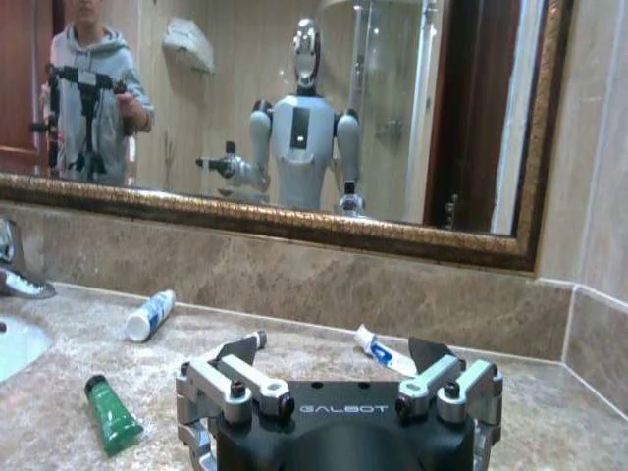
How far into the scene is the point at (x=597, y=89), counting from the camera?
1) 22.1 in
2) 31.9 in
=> 1)
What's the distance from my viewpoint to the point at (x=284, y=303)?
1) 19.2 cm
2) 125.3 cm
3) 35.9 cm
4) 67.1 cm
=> 4)
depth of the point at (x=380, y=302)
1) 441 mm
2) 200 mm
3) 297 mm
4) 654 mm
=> 4)
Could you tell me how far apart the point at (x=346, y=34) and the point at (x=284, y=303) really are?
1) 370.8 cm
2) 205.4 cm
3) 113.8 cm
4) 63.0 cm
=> 2)
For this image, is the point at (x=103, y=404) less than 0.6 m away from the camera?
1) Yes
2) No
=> 1)
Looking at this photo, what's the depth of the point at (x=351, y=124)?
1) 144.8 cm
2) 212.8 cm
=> 1)
